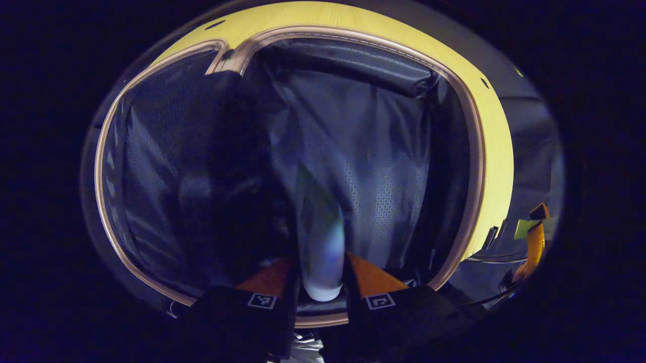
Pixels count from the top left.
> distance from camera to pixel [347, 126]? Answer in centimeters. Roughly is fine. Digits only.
15
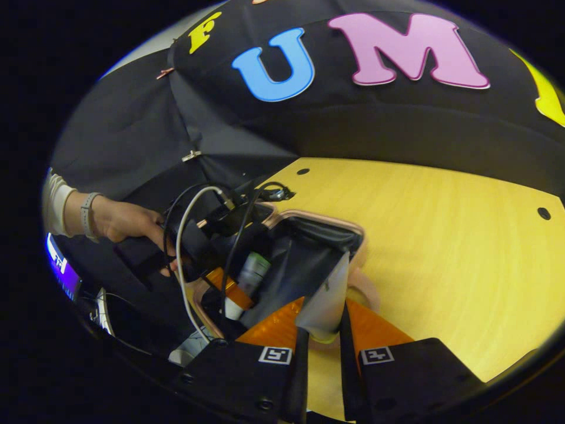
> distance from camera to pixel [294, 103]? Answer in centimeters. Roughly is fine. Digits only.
58
